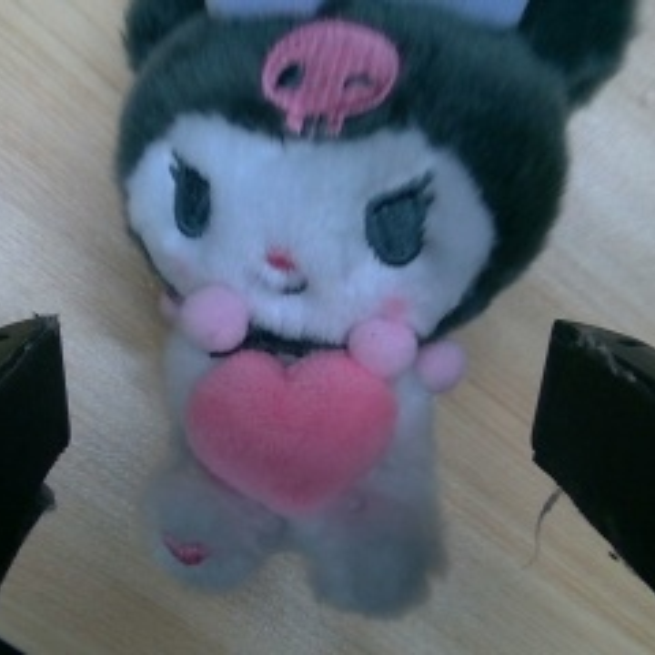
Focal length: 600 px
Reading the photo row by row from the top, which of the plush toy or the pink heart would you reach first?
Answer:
the plush toy
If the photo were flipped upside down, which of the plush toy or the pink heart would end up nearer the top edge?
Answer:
the pink heart
